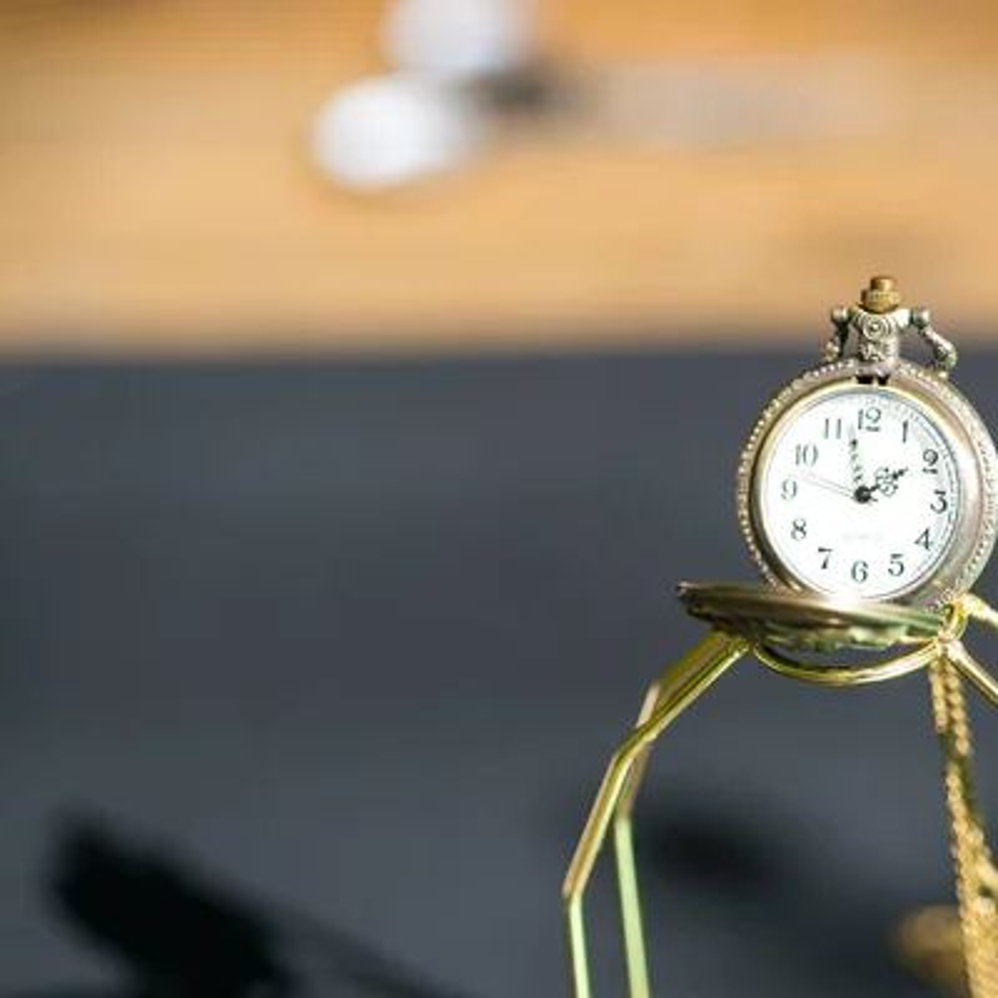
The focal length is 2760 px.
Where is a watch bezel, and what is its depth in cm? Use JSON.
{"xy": [964, 455], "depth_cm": 49.0}
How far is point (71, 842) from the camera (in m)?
0.718
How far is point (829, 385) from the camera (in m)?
0.493
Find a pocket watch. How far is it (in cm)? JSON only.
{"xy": [872, 467], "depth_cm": 49.2}
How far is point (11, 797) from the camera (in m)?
0.735
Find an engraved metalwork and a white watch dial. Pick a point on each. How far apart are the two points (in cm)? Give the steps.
Engraved metalwork: at (807, 617), depth ≈ 45.9 cm
White watch dial: at (859, 495), depth ≈ 49.1 cm
Gap in the image plane ≈ 2.3 cm
Depth gap = 49.1 - 45.9 = 3.2 cm
Distance = sqrt(gap in the image plane^2 + depth gap^2) = sqrt(2.3^2 + 3.2^2) = 3.9 cm
